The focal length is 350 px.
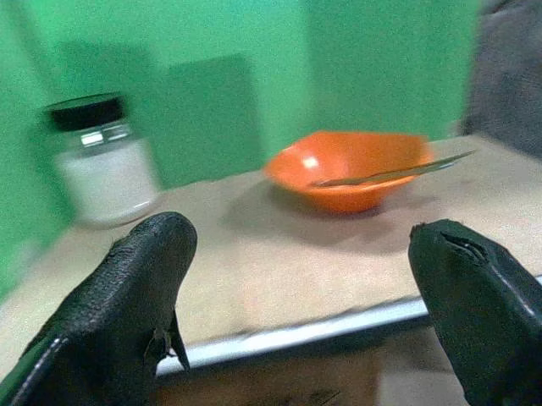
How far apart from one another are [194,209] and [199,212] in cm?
1.3

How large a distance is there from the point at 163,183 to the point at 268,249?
0.247 meters

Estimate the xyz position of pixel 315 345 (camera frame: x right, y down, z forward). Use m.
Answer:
(0.030, 0.103, 0.246)

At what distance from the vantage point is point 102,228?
0.433 metres

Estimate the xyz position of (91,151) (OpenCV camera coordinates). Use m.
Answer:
(-0.213, -0.059, 0.401)

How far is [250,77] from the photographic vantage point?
1.553ft

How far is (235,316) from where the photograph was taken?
277mm

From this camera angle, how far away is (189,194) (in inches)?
19.46

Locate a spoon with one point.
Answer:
(394, 174)

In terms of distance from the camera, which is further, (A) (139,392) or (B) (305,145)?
(B) (305,145)

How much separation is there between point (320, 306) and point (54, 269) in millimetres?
287

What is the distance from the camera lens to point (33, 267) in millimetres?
373

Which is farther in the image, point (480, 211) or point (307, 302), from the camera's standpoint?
point (480, 211)

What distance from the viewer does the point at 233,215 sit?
42.4 cm

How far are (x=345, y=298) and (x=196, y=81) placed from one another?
347mm

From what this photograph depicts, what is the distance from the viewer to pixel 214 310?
0.285m

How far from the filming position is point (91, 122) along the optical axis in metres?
0.384
